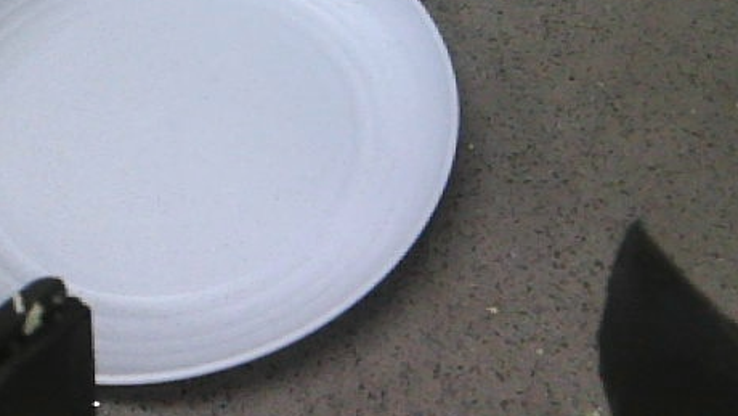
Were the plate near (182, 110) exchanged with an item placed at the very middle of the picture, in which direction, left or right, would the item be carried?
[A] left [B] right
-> A
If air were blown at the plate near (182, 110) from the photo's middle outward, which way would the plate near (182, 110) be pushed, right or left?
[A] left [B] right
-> A
